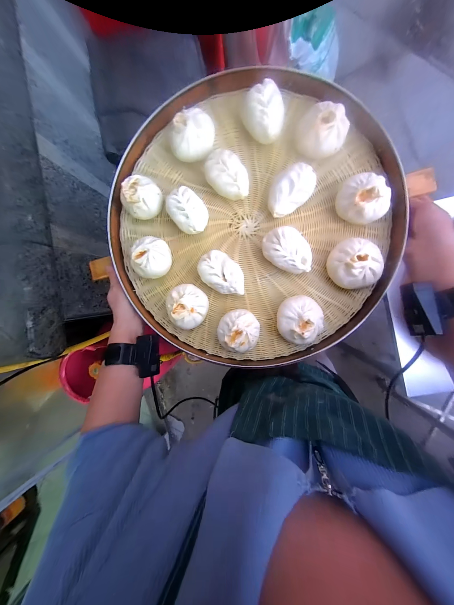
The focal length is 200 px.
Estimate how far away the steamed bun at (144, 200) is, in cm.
35.7
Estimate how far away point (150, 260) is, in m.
0.34
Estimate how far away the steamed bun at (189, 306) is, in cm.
35.6
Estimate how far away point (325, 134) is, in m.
0.30
